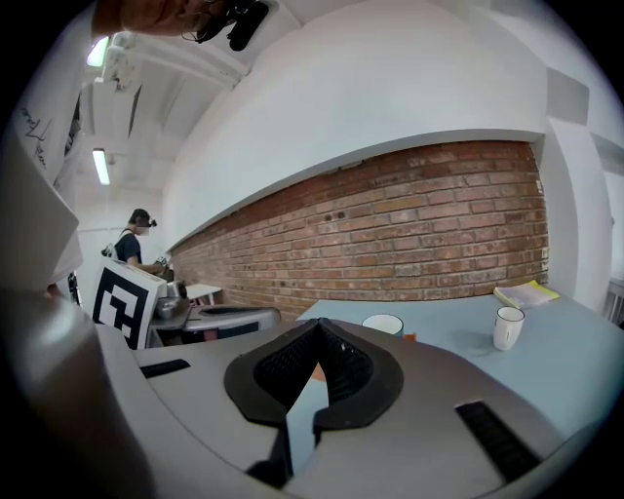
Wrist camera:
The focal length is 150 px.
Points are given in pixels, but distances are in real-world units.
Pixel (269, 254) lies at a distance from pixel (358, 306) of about 25.1in.
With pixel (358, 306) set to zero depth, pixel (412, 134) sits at -10.0in.
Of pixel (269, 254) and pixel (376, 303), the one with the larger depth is pixel (269, 254).
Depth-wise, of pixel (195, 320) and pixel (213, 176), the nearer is pixel (195, 320).
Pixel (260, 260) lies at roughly 39.6in from the camera.
